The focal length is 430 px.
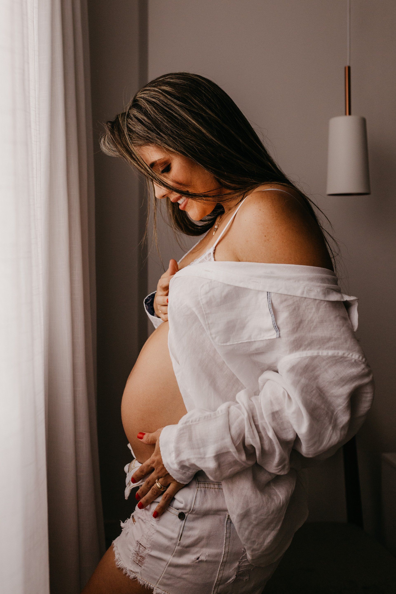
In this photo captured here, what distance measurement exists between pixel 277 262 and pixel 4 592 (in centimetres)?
67

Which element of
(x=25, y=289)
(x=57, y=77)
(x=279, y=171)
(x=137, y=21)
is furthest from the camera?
(x=137, y=21)

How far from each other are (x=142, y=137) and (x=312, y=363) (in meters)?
0.56

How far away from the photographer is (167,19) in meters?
1.62

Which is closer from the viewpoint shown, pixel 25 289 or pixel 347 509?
pixel 25 289

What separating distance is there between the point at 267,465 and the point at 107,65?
60.5 inches

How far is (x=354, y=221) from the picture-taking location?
1.76 m

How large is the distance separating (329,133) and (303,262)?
102cm

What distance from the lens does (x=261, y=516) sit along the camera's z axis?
0.72 m

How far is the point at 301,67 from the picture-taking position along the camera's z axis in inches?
65.2

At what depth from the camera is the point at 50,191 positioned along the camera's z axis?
108 centimetres

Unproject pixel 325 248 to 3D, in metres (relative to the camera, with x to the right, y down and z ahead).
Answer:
(0.23, -0.09, 0.76)

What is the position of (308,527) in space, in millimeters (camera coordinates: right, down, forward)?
(409, 858, 1585)

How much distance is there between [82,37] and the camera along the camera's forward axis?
1344mm

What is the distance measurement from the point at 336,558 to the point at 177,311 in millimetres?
1128

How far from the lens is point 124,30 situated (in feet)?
5.26

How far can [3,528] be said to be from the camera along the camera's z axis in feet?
2.12

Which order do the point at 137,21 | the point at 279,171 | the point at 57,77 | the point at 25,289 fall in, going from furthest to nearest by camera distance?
the point at 137,21, the point at 57,77, the point at 279,171, the point at 25,289

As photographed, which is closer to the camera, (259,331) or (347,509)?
(259,331)

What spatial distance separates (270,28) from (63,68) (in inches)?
36.9

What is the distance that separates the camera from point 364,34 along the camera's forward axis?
5.43ft

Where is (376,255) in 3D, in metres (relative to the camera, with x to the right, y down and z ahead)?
(0.74, -0.17, 1.77)

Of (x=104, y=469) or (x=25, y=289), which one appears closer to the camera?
(x=25, y=289)
